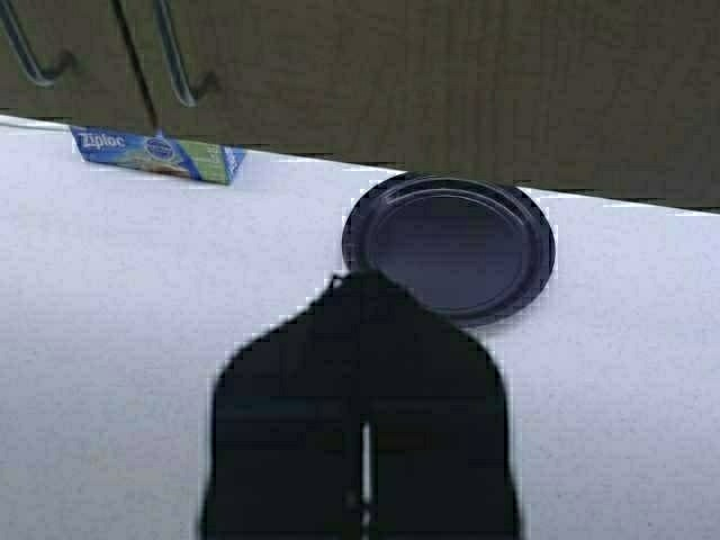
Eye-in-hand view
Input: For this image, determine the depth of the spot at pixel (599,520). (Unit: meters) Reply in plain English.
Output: From the lens, the spot at pixel (599,520) is about 0.505 m away.
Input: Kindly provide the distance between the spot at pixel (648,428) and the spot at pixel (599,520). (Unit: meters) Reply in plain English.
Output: Measured point to point, the spot at pixel (648,428) and the spot at pixel (599,520) are 0.085 m apart.
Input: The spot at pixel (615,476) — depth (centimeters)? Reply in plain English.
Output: Relative to the camera, the spot at pixel (615,476) sits at a depth of 52.5 cm.
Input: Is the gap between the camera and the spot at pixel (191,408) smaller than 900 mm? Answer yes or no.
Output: Yes
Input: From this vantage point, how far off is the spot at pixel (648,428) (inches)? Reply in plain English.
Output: From the lens, the spot at pixel (648,428) is about 21.6 in away.
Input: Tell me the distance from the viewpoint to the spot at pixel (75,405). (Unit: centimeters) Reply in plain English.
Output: Looking through the camera, the spot at pixel (75,405) is about 55.7 cm away.
